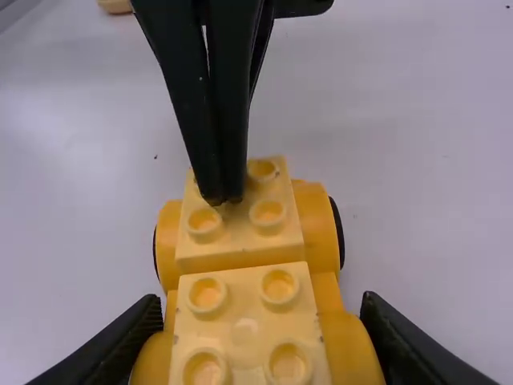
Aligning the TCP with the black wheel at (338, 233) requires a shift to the right.
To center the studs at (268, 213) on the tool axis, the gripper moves 2 mm to the right and 30 mm up.
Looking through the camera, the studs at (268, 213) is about 87 mm away.
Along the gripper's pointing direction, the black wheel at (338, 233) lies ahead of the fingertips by 19 mm.
